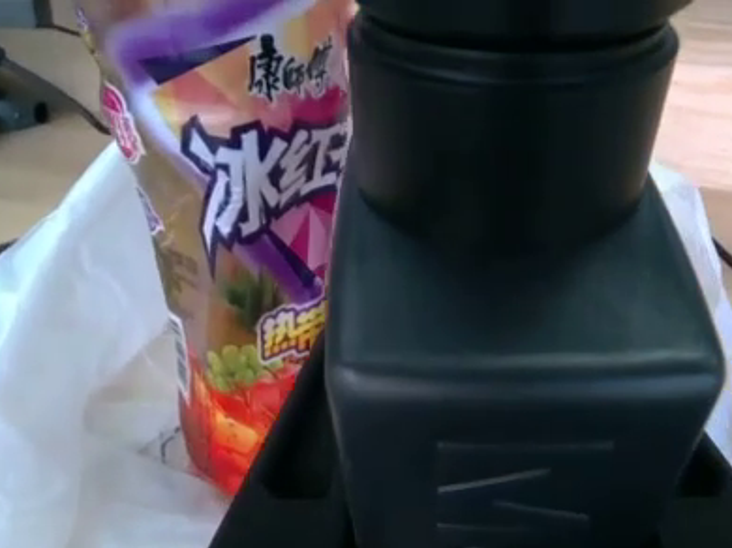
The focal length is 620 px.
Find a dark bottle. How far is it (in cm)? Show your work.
Pixel: (528, 366)
Opposite edges: (329, 323), (712, 323)
Size in pixels = 712 - 329 = 383 px
Actual size ≈ 3.7 cm
Distance from the camera = focal length × actual size / size in pixels = 620 × 3.7 / 383 = 6.0 cm
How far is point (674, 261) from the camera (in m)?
0.063
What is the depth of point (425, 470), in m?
0.063
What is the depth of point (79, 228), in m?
0.206
